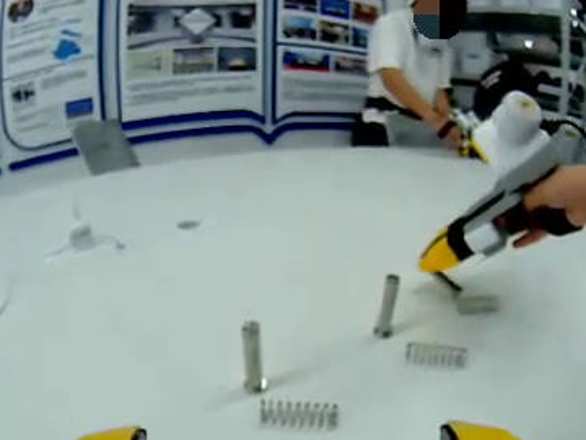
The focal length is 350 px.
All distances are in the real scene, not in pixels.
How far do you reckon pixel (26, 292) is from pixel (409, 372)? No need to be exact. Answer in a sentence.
It's about 17 inches.
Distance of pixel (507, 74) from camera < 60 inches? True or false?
false
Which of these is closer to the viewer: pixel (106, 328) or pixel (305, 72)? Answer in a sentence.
That's pixel (106, 328).
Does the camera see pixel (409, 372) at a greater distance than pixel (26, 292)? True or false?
false
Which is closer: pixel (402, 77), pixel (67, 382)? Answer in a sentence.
Pixel (67, 382) is nearer.
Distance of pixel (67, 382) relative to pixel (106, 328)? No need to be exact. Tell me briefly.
About 3 inches apart.
